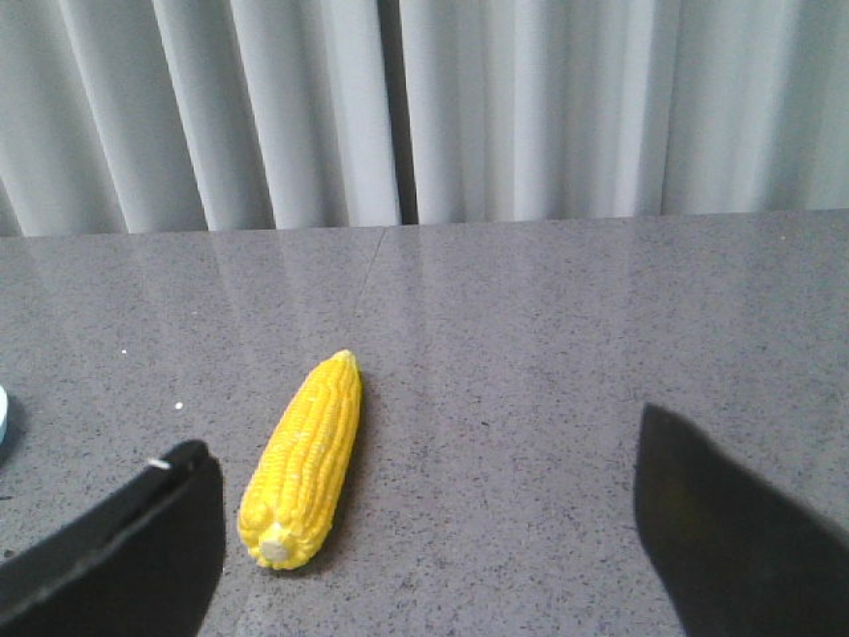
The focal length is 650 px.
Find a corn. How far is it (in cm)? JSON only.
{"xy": [289, 496], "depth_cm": 34.2}
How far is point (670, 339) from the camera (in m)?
0.525
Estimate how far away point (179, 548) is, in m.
0.098
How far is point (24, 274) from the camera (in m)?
0.737
